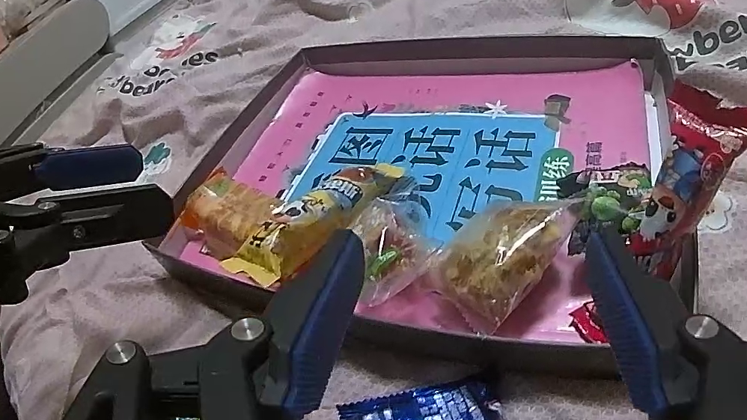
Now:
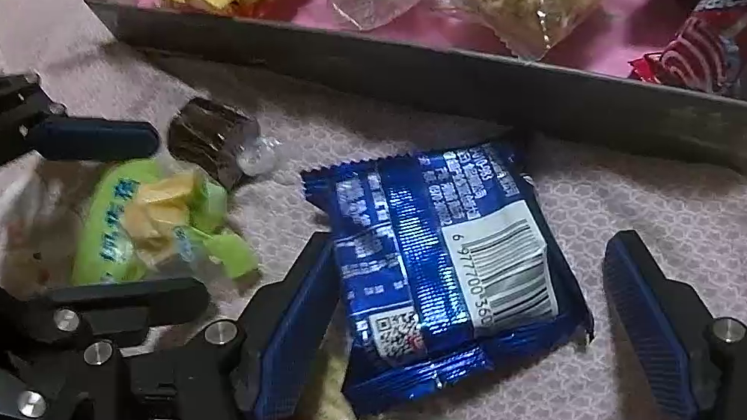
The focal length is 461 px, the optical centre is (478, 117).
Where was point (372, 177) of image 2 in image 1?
[386, 411]
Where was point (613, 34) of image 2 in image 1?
[562, 287]
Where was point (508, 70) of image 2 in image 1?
[472, 340]
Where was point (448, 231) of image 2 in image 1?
out of view
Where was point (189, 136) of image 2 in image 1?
hidden
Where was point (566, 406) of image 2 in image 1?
out of view
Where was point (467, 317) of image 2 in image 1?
out of view
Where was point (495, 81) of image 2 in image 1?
[466, 345]
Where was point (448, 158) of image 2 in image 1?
[437, 397]
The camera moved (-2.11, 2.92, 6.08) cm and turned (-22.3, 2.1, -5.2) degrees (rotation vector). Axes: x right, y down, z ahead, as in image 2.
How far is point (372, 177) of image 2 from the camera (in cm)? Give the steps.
Same point in image 1: (386, 411)
Lens distortion: too large to triangulate
Depth ~ 11.8 cm
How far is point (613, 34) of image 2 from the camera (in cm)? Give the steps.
Same point in image 1: (562, 287)
Lens distortion: too large to triangulate
Depth ~ 15.8 cm
